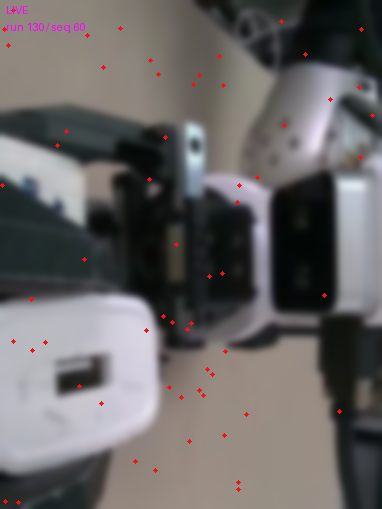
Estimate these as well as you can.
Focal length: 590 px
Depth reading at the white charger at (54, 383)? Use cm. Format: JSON {"answer_cm": 7.3}
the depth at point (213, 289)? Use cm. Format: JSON {"answer_cm": 18.4}
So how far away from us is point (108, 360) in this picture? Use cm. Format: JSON {"answer_cm": 8.3}
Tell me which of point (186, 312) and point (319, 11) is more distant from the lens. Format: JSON {"answer": "point (319, 11)"}
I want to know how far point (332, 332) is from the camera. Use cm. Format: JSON {"answer_cm": 19.3}
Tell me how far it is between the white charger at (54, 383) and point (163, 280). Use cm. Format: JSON {"answer_cm": 11.5}
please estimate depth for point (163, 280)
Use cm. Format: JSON {"answer_cm": 18.8}
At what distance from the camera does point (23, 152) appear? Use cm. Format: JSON {"answer_cm": 14.0}
